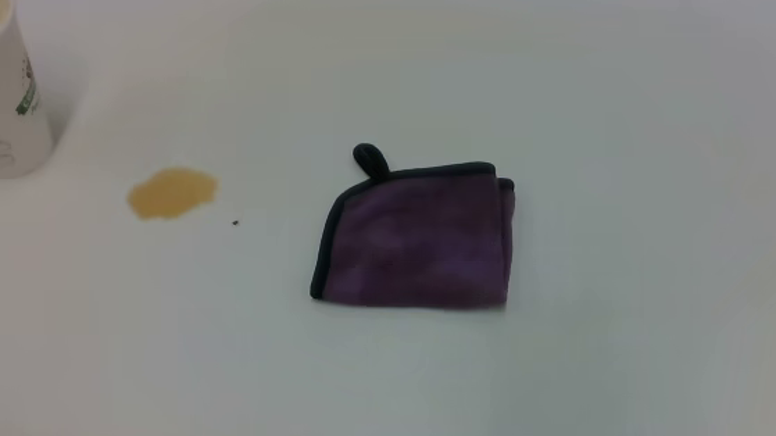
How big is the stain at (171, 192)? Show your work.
Real size ~ 5.7 cm
Endpoints: (134, 210), (208, 175)
Apparent size = sqrt((208 - 134)**2 + (210 - 175)**2) = 82 px
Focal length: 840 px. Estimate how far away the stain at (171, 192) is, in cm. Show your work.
Distance from the camera = focal length * real size / apparent size = 840 * 5.7 / 82 = 58.4 cm
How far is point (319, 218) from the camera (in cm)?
60.0
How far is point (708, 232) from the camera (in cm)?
59.8
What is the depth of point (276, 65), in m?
0.682
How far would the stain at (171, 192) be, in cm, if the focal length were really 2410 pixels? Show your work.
Distance from the camera = focal length * real size / apparent size = 2410 * 5.7 / 82 = 167.5 cm
